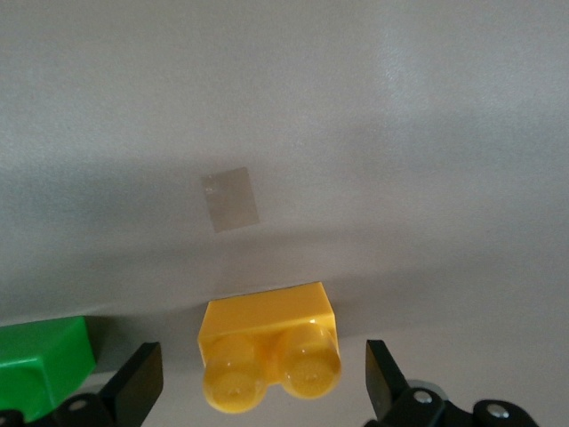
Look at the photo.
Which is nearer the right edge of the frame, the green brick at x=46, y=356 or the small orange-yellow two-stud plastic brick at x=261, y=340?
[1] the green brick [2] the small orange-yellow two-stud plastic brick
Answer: [2]
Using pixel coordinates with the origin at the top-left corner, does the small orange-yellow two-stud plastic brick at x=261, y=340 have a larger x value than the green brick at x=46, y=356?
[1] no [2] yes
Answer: [2]
